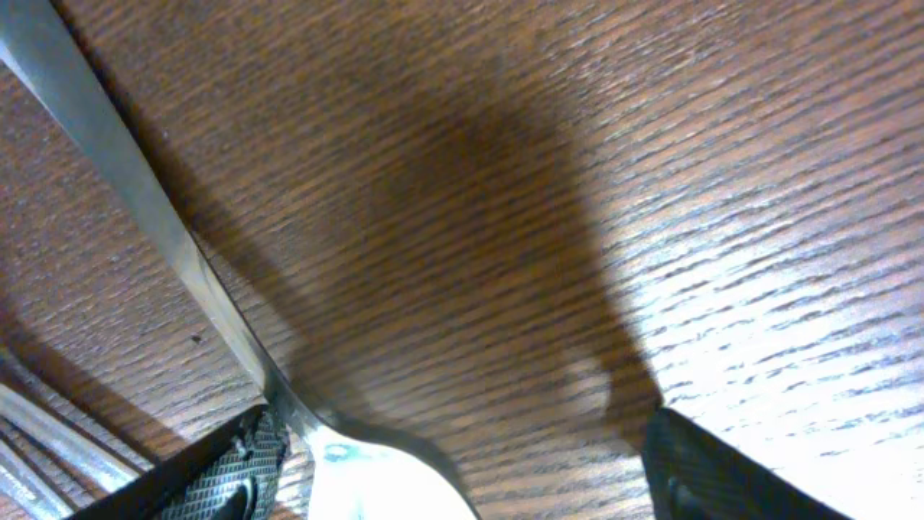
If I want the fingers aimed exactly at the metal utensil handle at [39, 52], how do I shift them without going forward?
left 7.4 centimeters; up 7.0 centimeters
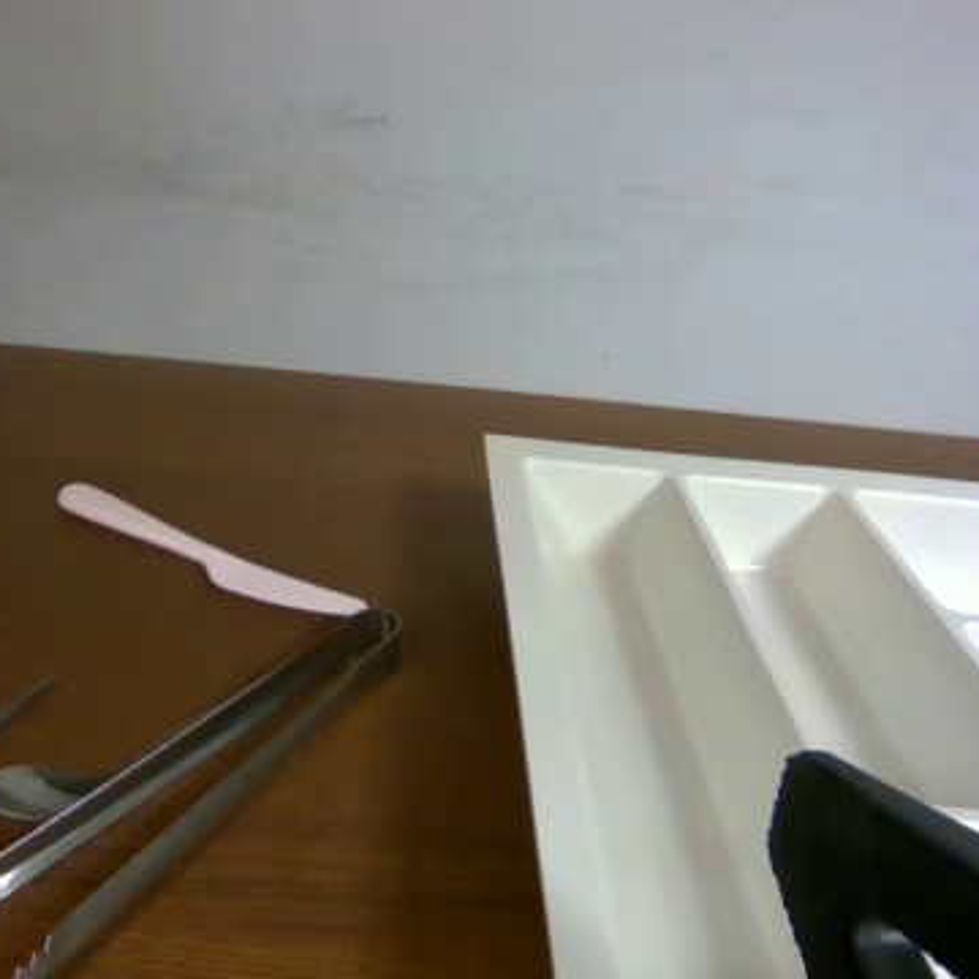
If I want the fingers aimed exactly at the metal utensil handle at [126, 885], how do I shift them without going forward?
left 7.1 centimeters; down 15.1 centimeters
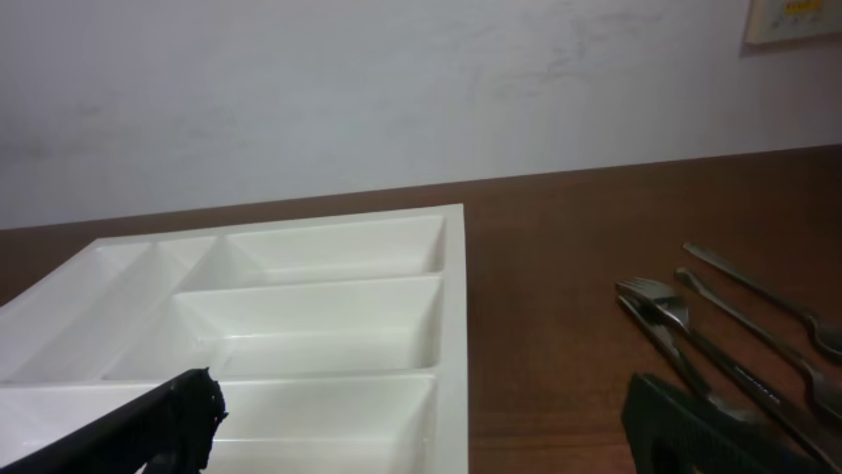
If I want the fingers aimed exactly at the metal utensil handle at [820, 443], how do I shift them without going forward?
right 22.0 centimeters; down 12.9 centimeters
